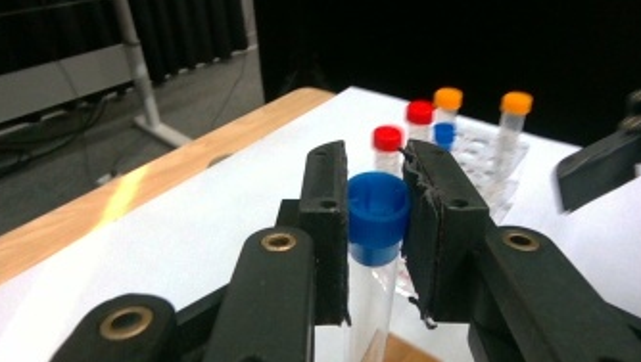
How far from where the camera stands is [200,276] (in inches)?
13.70

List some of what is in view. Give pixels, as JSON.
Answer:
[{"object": "blue-capped clear glass tube", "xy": [371, 278]}]

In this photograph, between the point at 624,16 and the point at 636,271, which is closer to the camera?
the point at 636,271

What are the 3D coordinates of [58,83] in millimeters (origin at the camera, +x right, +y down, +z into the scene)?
(-959, -360, 1539)

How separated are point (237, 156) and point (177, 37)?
6.879 ft

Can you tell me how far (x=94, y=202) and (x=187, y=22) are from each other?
210.0cm

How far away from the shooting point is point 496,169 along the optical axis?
1.103ft

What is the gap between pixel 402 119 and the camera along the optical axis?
1.844 ft

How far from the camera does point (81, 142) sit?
1814 millimetres

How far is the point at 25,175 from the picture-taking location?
1.616 meters

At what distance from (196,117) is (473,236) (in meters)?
2.029

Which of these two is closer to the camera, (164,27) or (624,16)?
(624,16)

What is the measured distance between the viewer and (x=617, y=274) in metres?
0.329

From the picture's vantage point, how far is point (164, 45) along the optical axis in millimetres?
2267

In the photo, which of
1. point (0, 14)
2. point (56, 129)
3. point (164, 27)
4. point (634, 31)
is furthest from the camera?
point (164, 27)

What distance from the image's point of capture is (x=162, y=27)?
2211 millimetres

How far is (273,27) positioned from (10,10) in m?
1.062

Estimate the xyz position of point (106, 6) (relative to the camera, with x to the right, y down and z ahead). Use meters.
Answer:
(-1.000, -0.818, 1.942)
